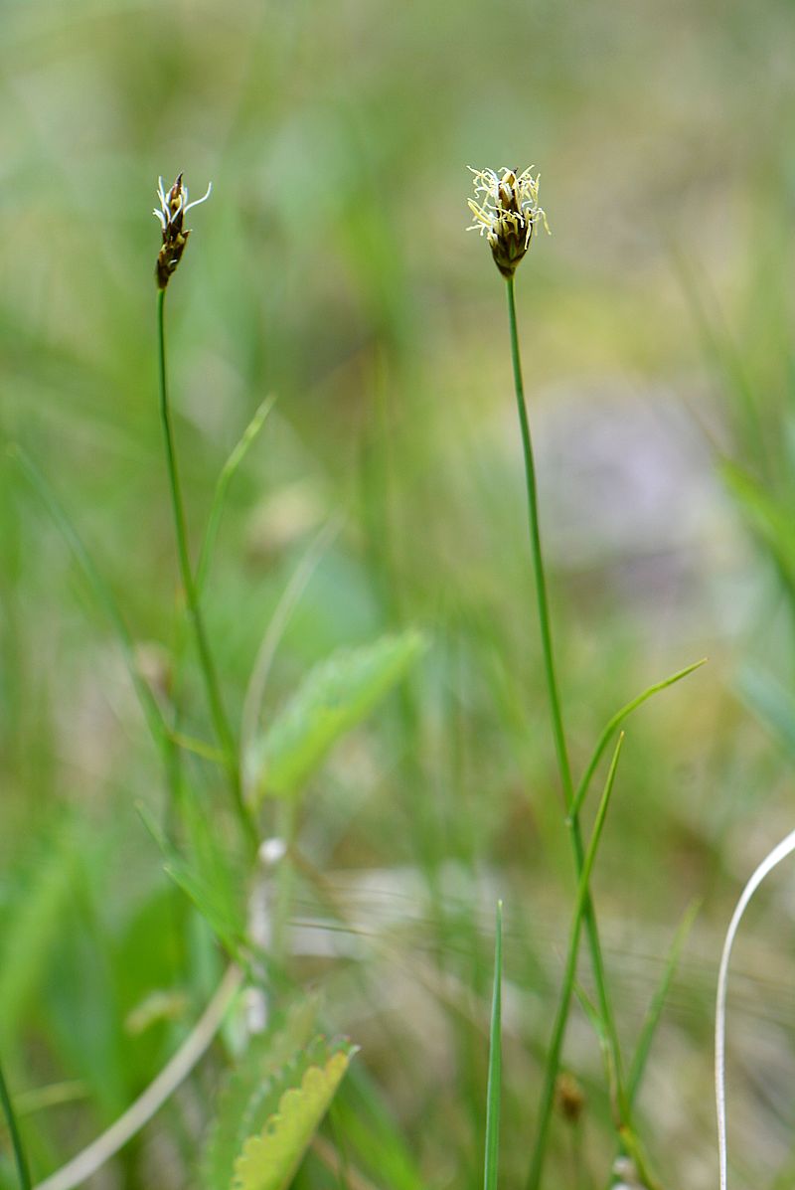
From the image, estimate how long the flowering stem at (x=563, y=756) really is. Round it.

roughly 4 inches

